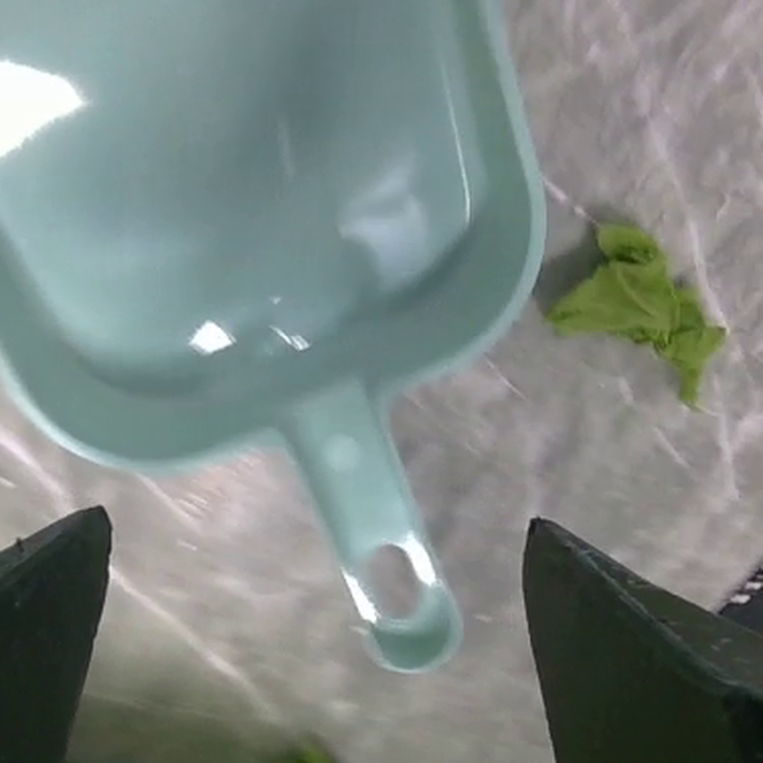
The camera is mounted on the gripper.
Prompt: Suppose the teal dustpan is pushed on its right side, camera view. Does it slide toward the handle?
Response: no

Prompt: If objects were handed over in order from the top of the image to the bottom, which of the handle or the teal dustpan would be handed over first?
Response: the teal dustpan

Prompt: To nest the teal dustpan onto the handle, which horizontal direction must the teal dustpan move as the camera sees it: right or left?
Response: right

